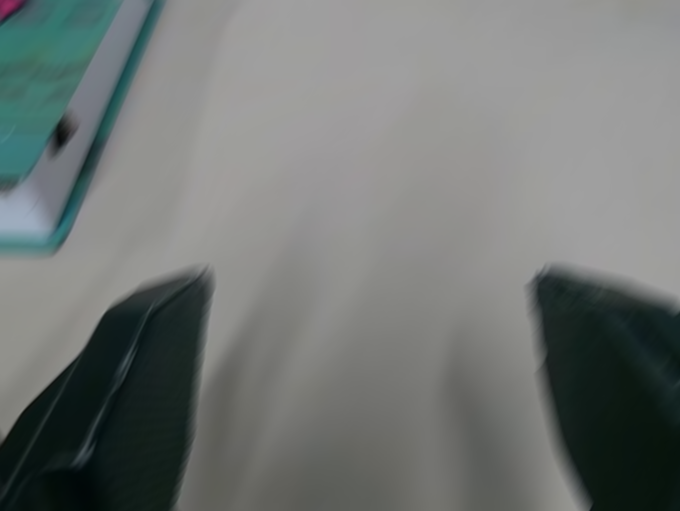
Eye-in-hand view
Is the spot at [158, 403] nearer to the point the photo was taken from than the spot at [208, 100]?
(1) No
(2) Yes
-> 2
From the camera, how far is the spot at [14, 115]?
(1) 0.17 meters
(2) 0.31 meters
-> 1
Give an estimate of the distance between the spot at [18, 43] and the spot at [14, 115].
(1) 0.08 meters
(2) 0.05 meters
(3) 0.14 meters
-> 2
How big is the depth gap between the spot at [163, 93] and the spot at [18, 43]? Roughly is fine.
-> 0.04 meters
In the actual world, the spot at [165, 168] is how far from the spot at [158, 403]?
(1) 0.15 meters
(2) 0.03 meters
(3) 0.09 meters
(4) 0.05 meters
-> 1
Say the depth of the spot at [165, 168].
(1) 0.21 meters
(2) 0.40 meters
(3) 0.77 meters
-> 1
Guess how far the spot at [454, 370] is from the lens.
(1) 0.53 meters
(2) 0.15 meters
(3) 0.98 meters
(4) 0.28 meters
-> 2
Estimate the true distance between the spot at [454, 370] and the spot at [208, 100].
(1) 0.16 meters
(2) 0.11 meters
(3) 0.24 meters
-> 1
